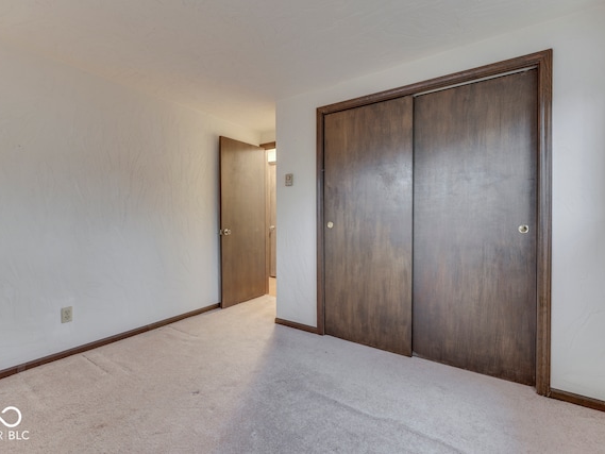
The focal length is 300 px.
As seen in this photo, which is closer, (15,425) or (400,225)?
(15,425)

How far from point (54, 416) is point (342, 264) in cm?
218

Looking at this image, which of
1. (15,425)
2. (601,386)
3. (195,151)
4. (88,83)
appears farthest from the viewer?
(195,151)

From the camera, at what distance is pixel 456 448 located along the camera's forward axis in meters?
1.47

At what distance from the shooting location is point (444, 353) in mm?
2326

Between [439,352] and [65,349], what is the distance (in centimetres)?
289

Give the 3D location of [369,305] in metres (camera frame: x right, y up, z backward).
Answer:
(0.57, -0.67, -2.63)

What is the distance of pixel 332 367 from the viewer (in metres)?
2.24

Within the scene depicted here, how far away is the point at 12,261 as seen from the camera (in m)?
2.01

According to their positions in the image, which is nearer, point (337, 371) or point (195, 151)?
point (337, 371)

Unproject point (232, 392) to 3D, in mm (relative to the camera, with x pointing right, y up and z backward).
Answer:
(-439, -1031, -1870)

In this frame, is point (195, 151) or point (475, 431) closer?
point (475, 431)

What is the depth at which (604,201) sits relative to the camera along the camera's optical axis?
1781mm

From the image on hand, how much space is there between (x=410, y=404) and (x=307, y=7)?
236cm

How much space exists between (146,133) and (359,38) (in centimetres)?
207

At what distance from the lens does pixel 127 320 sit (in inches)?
107

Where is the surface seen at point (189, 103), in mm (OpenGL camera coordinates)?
(-1178, 1286, -3113)

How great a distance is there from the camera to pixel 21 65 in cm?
203

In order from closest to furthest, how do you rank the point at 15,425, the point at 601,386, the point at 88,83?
the point at 15,425 → the point at 601,386 → the point at 88,83

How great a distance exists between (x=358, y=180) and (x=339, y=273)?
2.80ft

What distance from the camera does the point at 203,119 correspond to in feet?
11.1

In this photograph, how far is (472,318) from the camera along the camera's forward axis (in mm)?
2212

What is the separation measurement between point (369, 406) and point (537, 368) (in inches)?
43.3
